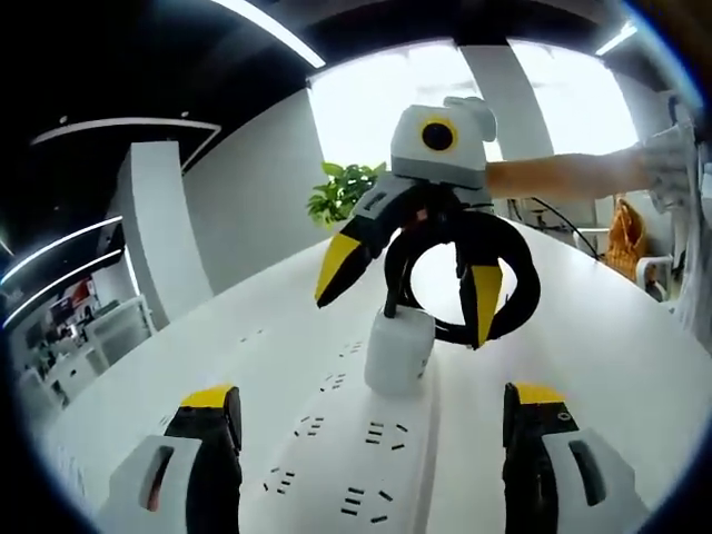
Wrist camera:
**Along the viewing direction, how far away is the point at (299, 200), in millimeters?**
2307 mm

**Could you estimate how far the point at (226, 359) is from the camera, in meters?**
0.296 m

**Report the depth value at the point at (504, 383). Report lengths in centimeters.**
14.9 cm

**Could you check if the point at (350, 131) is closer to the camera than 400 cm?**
yes

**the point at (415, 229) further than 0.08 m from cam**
yes

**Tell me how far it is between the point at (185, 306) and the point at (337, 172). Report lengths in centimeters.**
226.9 cm

